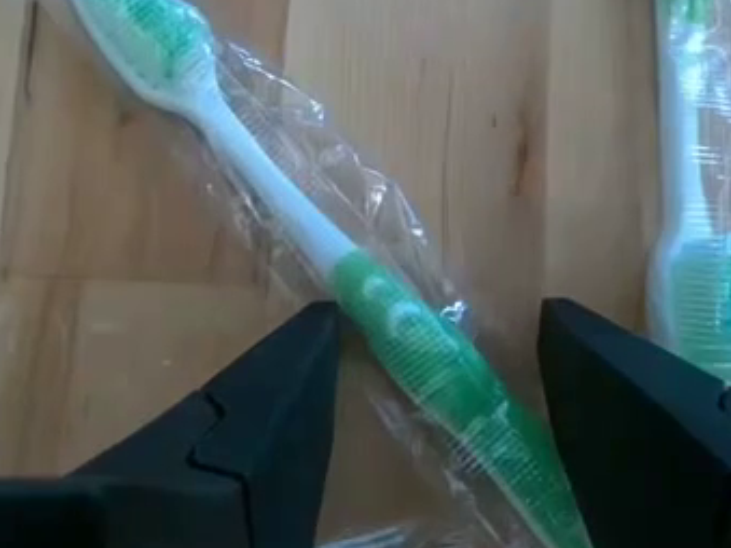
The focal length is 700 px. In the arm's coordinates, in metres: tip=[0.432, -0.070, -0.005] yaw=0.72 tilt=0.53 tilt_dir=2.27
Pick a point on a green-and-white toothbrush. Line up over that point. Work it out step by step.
Green-and-white toothbrush: at (305, 227)
Going straight down, the gripper lands at: (451, 323)
Gap right in the image ≈ -0.023 m
Gap up in the image ≈ 0.015 m
Image right, in the arm's axes = (cos(yaw), sin(yaw)) = (cos(0.72), sin(0.72)) = (0.752, 0.659)
Image up, in the arm's axes = (-sin(yaw), cos(yaw)) = (-0.659, 0.752)
Move = gap right × image right + gap up × image up = -0.023 × (0.752, 0.659) + 0.015 × (-0.659, 0.752) = (-0.027, -0.004) m
Target = tip + move = (0.432, -0.070) + (-0.027, -0.004) = (0.405, -0.074) m
Length of the move = √((-0.027)² + (-0.004)²) = 0.027 m
Lined up to begin with (within 0.02 m)? 0.027 ≥ 0.02, so no
